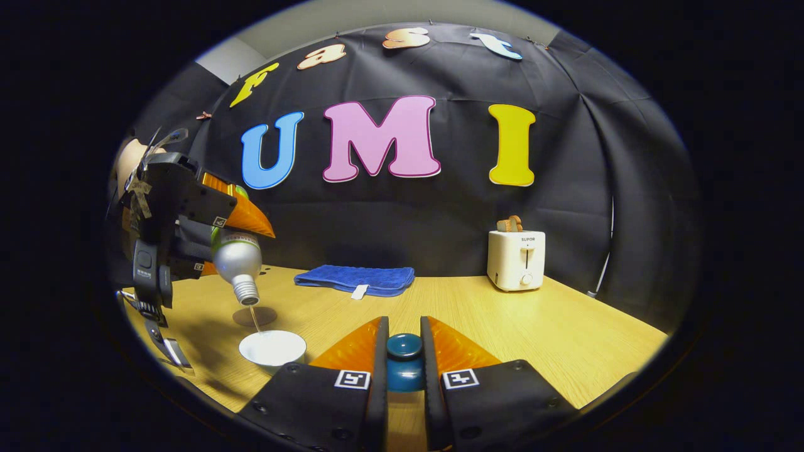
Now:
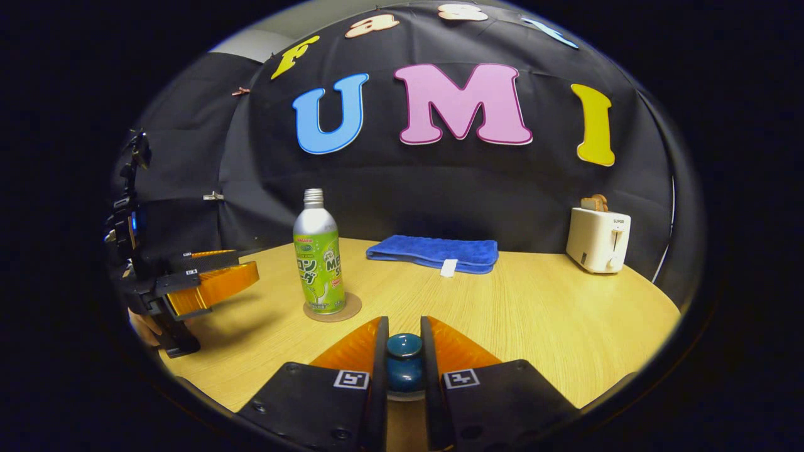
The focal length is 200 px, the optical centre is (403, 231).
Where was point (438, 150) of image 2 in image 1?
[355, 186]
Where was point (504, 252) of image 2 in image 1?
[420, 277]
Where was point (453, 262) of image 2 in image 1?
[364, 287]
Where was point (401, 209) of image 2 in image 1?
[325, 241]
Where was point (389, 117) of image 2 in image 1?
[318, 154]
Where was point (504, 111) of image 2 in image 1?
[414, 145]
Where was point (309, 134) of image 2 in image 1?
[252, 170]
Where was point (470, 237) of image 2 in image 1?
[390, 265]
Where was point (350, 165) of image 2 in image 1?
[283, 200]
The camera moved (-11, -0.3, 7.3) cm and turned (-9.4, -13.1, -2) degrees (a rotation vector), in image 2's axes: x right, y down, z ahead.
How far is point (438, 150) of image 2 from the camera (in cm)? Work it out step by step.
Same point in image 1: (355, 186)
Lens distortion: too large to triangulate
Depth: about 53.6 cm
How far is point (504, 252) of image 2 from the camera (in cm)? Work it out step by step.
Same point in image 1: (420, 277)
Lens distortion: too large to triangulate
Depth: about 59.7 cm
